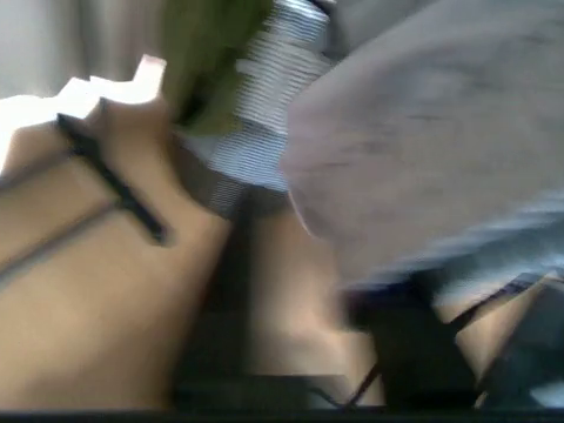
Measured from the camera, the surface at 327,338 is 0.789 metres away.
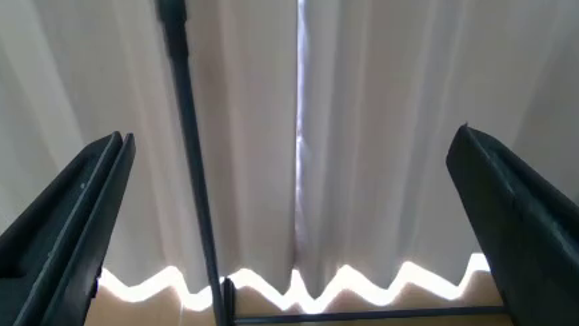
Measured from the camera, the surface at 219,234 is 0.997 metres away.
